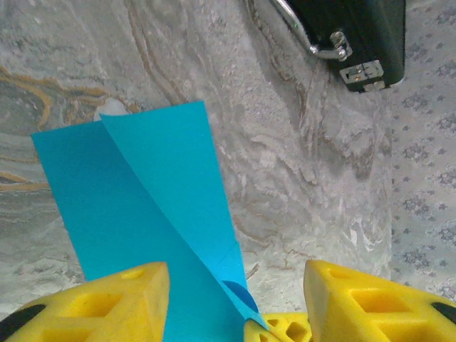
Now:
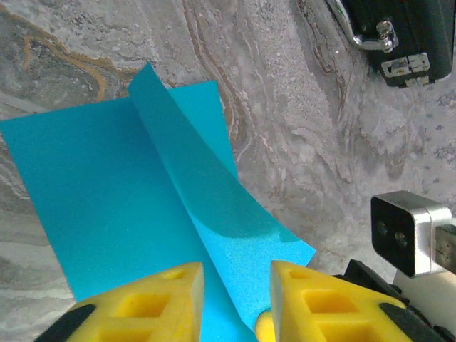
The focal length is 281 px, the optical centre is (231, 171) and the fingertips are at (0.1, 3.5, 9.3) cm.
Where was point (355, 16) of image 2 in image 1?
[310, 27]
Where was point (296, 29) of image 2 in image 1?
[250, 42]
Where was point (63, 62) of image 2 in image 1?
[4, 83]
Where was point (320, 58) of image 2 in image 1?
[277, 68]
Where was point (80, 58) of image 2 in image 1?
[23, 78]
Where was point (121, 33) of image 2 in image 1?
[66, 54]
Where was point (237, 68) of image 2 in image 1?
[190, 81]
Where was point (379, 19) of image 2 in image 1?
[332, 30]
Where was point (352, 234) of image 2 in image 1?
[320, 234]
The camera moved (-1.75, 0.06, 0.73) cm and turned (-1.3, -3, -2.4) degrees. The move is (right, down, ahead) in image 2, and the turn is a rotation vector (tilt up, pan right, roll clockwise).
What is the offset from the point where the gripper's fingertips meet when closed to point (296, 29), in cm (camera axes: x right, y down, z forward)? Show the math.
Same point in image 1: (250, 42)
Lens distortion: small
Corrected for the turn = (250, 42) rotated by (1.3, 3, 2.4) degrees = (271, 35)
Shift in x = 271 − 296 = -25 px
Pixels from centre = 271 − 231 = 40 px
Depth = (focal length × move right − pixels from centre × move ahead) ÷ shift = (281 × (-1.75) − 40 × 0.73) ÷ (-25) = (-491.75 − 29.2) ÷ (-25) = -520.95 ÷ (-25) = 20.8 cm
Right of the camera = (x − centre x) × depth ÷ focal length = (296 − 231) × 20.8 ÷ 281 = 4.8 cm
Down from the camera = (y − centre y) × depth ÷ focal length = (29 − 171) × 20.8 ÷ 281 = -10.5 cm
Offset = (right, down, depth) − fingertips = (4.8, -10.5, 20.8) − (0.1, 3.5, 9.3) = (4.7, -14.0, 11.5) cm
If I closed now, would that point be between the fingertips? no
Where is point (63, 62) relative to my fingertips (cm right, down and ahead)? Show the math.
Same point in image 1: (4, 83)
Lens distortion: small
Corrected for the turn = (4, 83) rotated by (1.3, 3, 2.4) degrees = (30, 71)
Shift in x = 30 − 63 = -33 px
Pixels from centre = 30 − 231 = -201 px
Depth = (focal length × move right − pixels from centre × move ahead) ÷ shift = (281 × (-1.75) − (-201) × 0.73) ÷ (-33) = (-491.75 − (-146.73)) ÷ (-33) = -345.02 ÷ (-33) = 10.5 cm
Right of the camera = (x − centre x) × depth ÷ focal length = (63 − 231) × 10.5 ÷ 281 = -6.3 cm
Down from the camera = (y − centre y) × depth ÷ focal length = (62 − 171) × 10.5 ÷ 281 = -4.1 cm
Offset = (right, down, depth) − fingertips = (-6.3, -4.1, 10.5) − (0.1, 3.5, 9.3) = (-6.4, -7.6, 1.2) cm
If I closed now, would that point be between the fingertips? no
